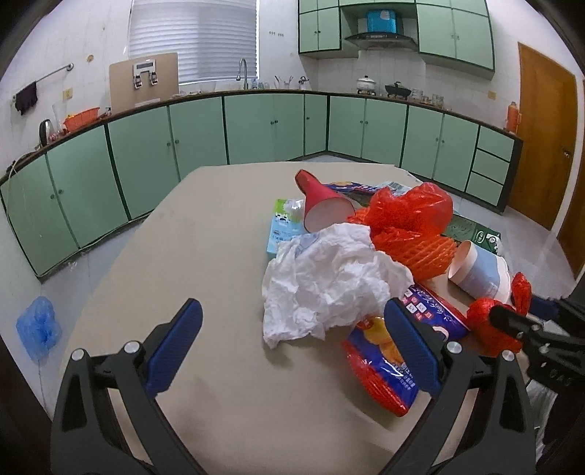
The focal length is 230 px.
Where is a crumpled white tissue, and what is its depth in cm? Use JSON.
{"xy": [329, 285], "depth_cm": 15.2}
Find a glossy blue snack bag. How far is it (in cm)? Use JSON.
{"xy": [384, 369], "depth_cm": 12.3}
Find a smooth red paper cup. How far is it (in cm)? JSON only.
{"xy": [322, 205], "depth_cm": 21.8}
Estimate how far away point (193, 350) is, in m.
0.157
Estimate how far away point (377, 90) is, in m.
2.240
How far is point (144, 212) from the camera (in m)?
1.325
